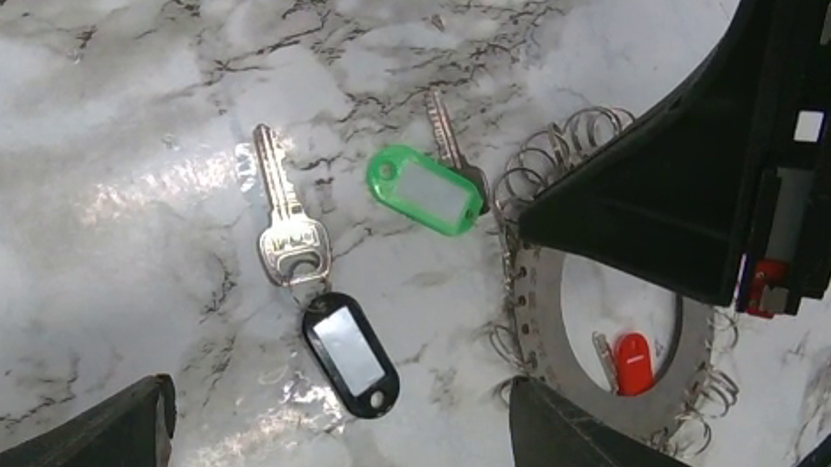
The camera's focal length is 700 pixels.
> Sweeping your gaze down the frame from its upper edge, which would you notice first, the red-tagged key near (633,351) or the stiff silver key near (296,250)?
The stiff silver key.
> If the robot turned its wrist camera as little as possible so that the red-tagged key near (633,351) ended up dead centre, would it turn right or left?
Right.
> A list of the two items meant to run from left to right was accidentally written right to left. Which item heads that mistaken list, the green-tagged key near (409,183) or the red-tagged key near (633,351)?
The red-tagged key.
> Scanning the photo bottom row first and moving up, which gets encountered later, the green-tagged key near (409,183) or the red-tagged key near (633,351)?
The green-tagged key.
